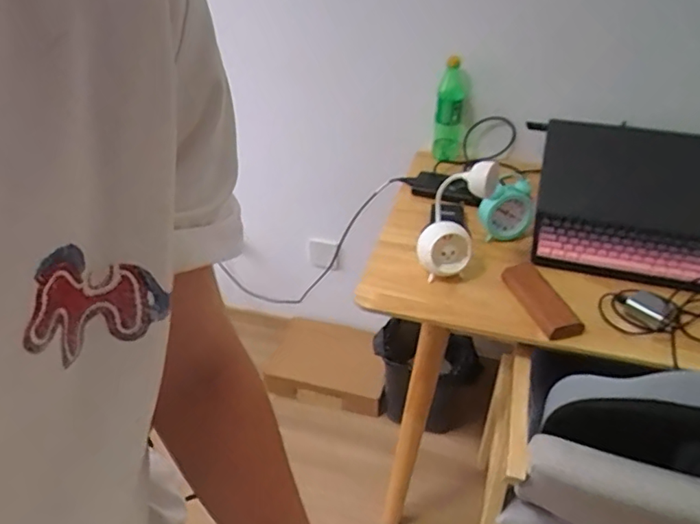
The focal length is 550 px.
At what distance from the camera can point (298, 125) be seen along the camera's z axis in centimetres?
158.4

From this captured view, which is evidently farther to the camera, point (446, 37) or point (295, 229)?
point (295, 229)

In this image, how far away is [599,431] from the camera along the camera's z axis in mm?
764

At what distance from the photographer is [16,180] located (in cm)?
18.5

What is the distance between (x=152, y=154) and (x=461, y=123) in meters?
1.12

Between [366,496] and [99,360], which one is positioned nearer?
[99,360]

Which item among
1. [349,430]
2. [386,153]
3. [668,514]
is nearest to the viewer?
[668,514]

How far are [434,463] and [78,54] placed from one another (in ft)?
5.14

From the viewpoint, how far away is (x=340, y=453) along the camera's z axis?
1602mm

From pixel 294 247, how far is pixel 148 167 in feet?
4.94

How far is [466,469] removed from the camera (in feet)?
4.95

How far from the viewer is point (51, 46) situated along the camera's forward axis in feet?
0.61

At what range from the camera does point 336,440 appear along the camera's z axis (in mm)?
1630

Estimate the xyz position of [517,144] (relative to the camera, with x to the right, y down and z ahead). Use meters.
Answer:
(0.388, -0.272, 1.269)

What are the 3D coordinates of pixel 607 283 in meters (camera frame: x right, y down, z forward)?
(0.471, 0.040, 1.004)

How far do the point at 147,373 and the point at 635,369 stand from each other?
71.4cm

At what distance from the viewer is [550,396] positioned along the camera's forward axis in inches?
32.84

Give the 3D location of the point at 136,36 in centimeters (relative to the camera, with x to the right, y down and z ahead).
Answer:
(-8.1, -8.6, 20.9)

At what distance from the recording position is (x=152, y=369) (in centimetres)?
27.0

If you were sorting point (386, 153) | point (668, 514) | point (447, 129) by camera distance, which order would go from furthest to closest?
point (386, 153)
point (447, 129)
point (668, 514)

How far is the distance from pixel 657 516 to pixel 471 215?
618mm

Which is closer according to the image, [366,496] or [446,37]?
[446,37]

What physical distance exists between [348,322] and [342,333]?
0.231ft
